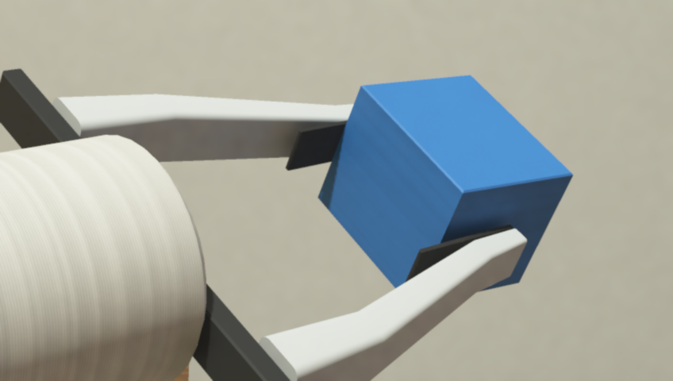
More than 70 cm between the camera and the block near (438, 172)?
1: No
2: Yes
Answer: 1
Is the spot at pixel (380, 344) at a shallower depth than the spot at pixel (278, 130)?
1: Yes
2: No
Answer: 1
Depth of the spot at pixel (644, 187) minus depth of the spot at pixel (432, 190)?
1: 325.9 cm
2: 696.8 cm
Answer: 1
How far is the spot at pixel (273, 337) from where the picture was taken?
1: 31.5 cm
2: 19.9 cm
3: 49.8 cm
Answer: 1
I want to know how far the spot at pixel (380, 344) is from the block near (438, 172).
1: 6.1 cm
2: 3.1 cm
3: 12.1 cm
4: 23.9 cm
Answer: 1
